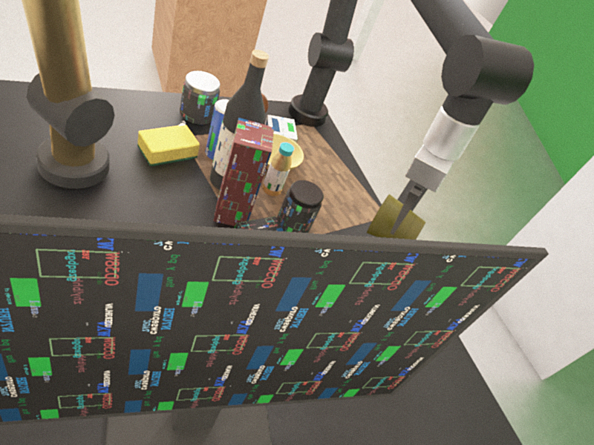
What's the as-the-crow-flies distance from the cup @ (389, 219) to the bottle @ (278, 170)? Reply in plain English. A straight line from the cup @ (389, 219) to the bottle @ (278, 170) would be 26.9 cm long.
Using depth, how far is the sponge @ (168, 144) from the jar @ (300, 207)? Reply in plain English. The actual distance between the sponge @ (168, 144) and the jar @ (300, 207) is close to 31.9 cm.
Which has the larger depth value, the sponge @ (168, 144) or the cup @ (389, 219)? Reply in plain English. Comparing the cup @ (389, 219) and the sponge @ (168, 144), the more distant object is the sponge.
Give the depth of the surface at (110, 283) relative to the camera. Reply in plain English. The range from the camera to the surface at (110, 283) is 33.7 cm.
